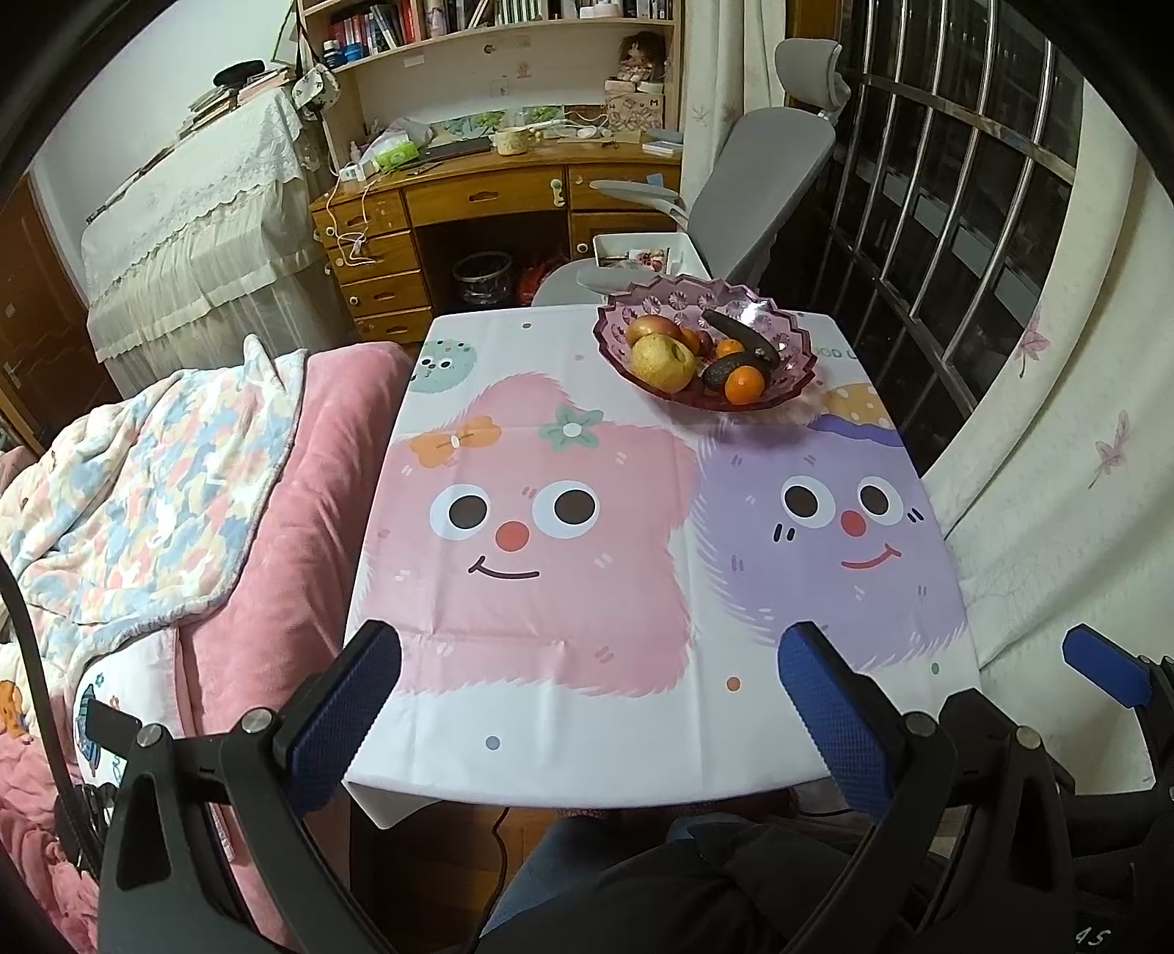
Input: With the camera at the origin and axes x right, y down, z forward, what are the coordinates of the yellow apple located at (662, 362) in m?
Output: (0.079, -0.139, 0.447)
